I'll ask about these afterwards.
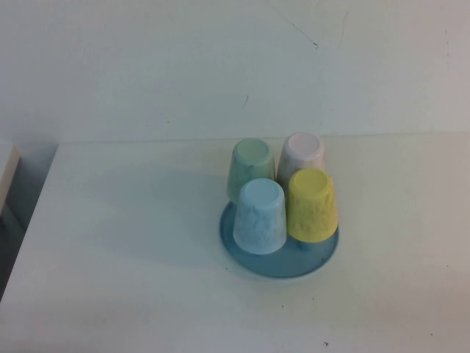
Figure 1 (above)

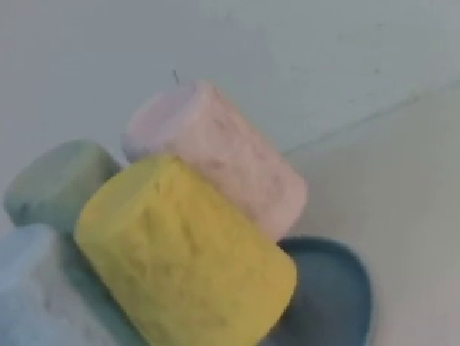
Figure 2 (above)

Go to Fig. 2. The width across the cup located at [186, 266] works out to 6.8cm.
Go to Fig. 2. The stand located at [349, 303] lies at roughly 47.0cm from the camera.
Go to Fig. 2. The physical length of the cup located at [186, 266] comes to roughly 10.2cm.
